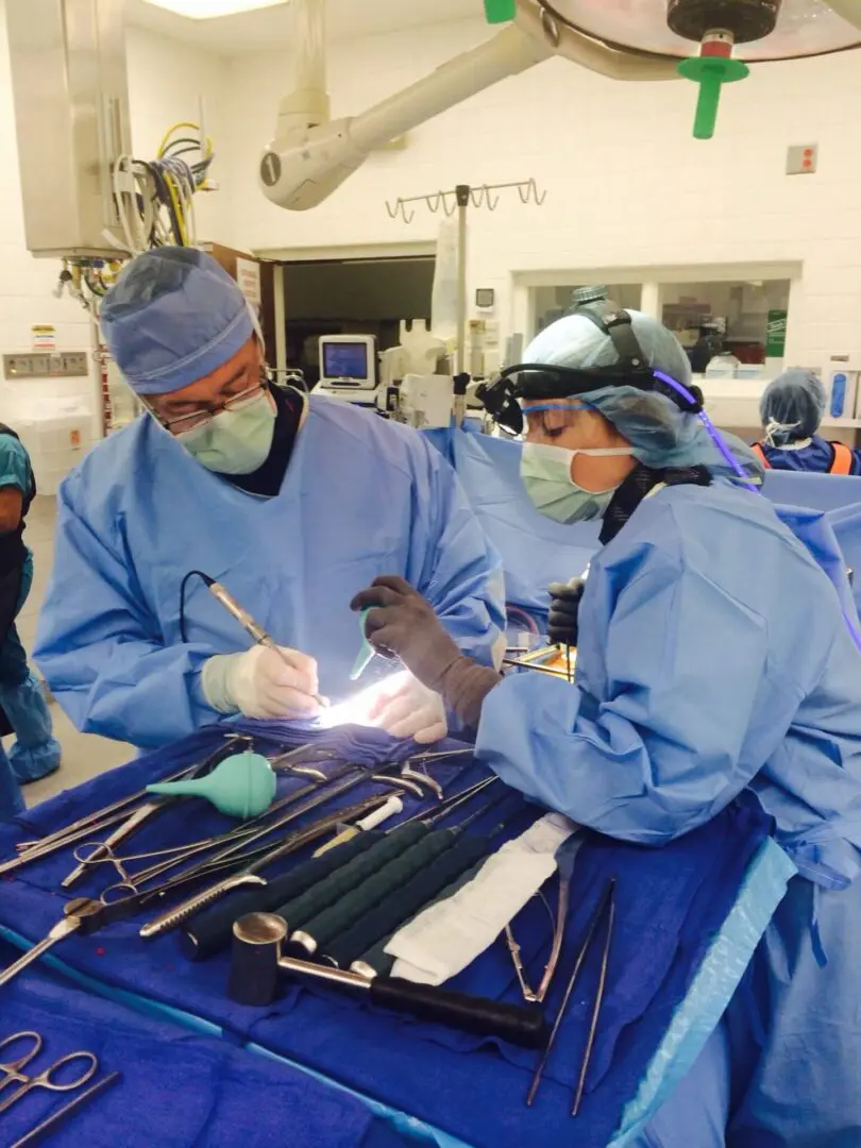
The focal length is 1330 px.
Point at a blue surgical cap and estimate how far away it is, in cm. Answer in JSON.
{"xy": [636, 404], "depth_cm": 140.3}
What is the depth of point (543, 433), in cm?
147.6
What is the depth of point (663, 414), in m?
1.40
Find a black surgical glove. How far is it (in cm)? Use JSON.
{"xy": [424, 645], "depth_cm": 145.9}
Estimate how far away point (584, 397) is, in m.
1.43
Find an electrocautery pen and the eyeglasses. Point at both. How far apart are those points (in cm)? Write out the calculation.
Electrocautery pen: pixel (252, 626), depth ≈ 147.8 cm
Eyeglasses: pixel (213, 410), depth ≈ 160.5 cm
Gap in the image plane ≈ 26.4 cm
Depth gap = 160.5 − 147.8 = 12.7 cm
Straight-line distance = √(gap in the image plane² + depth gap²) = √(26.4² + 12.7²) = 29.3 cm
